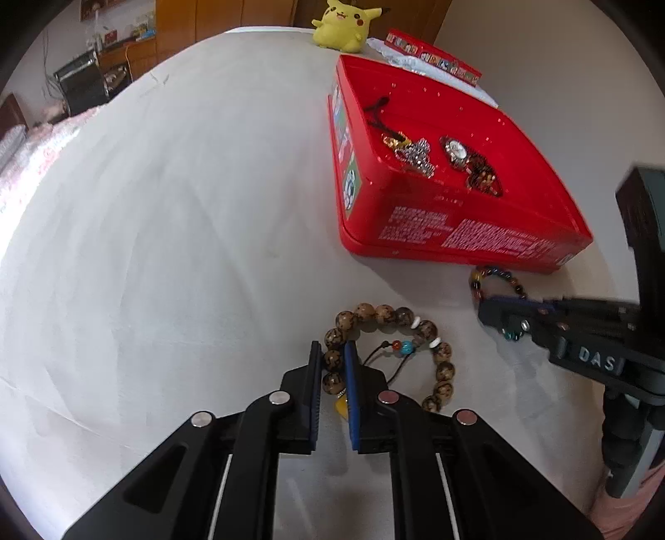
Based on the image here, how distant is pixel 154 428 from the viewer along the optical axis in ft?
0.288

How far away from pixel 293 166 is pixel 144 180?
12.6 cm

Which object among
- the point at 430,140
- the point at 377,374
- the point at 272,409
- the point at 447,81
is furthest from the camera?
the point at 447,81

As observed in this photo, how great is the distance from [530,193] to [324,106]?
27.2 cm

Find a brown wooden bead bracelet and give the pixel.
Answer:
(420, 327)

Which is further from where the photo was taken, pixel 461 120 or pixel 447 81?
pixel 447 81

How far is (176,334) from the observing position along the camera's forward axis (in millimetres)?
113

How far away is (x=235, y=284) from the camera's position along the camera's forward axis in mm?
132

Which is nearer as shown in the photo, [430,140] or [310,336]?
[310,336]

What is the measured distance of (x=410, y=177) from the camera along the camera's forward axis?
101mm

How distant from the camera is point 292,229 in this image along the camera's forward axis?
6.13 inches

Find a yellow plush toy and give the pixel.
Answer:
(341, 25)

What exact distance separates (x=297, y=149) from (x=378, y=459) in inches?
8.93

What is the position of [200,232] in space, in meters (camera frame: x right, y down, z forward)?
(-0.082, -0.031, 0.141)

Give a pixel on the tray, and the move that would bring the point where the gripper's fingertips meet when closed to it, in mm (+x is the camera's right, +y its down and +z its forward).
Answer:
[457,232], offset (75, -65, 8)

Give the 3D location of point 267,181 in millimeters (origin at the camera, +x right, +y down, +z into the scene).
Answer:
(-48, -73, 170)

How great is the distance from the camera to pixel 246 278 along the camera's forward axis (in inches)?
5.32

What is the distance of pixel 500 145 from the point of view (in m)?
0.267

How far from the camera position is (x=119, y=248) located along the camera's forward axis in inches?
4.90

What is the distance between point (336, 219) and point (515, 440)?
204mm

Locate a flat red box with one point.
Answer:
[432,54]
